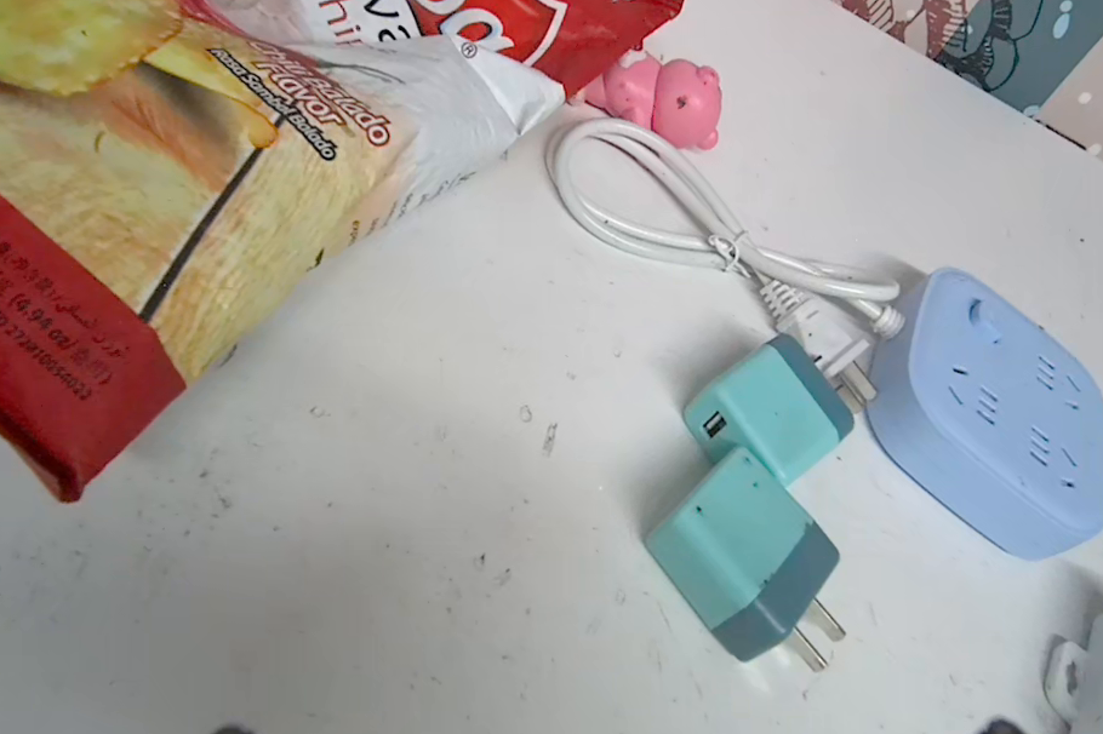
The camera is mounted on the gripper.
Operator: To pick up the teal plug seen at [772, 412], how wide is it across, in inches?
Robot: It measures about 1.9 in.
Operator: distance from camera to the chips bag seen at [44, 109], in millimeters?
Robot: Depth: 187 mm.
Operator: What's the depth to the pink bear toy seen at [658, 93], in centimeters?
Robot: Maybe 34.6 cm.
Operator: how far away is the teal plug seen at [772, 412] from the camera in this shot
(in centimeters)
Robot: About 27.4 cm from the camera.
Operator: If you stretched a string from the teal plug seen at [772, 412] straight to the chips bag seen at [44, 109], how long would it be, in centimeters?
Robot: Approximately 21.7 cm.
